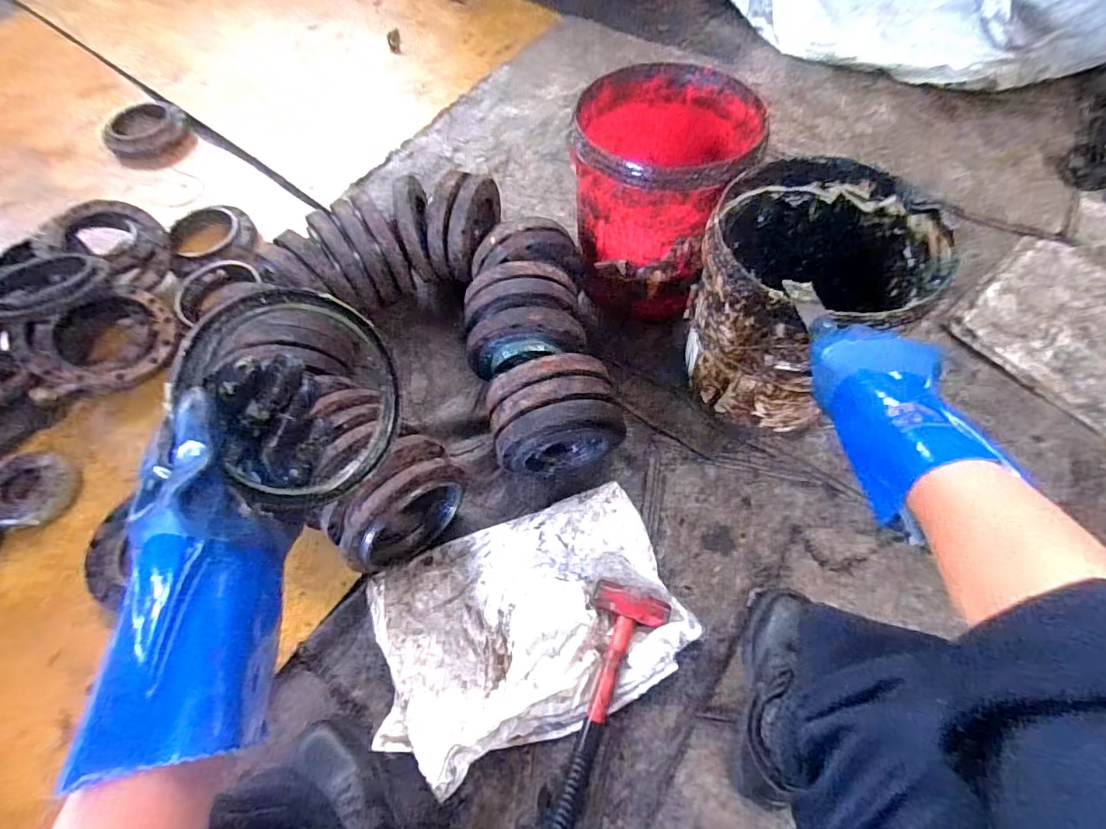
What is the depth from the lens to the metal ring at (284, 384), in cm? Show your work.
Opposite edges: (221, 304), (360, 481)
Real span across the line of sight ≈ 16.5 cm
Apparent span = √((360 − 221)² + (481 − 304)²) = 225 px
Focal length ≈ 510 px
Depth = focal length × real span ÷ apparent span = 510 × 16.5 ÷ 225 = 37.4 cm
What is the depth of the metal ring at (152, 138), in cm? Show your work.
Opposite edges: (101, 133), (191, 133)
Real span across the line of sight ≈ 21.8 cm
Apparent span = 191 − 101 = 90 px
Depth = focal length × real span ÷ apparent span = 510 × 21.8 ÷ 90 = 123.5 cm
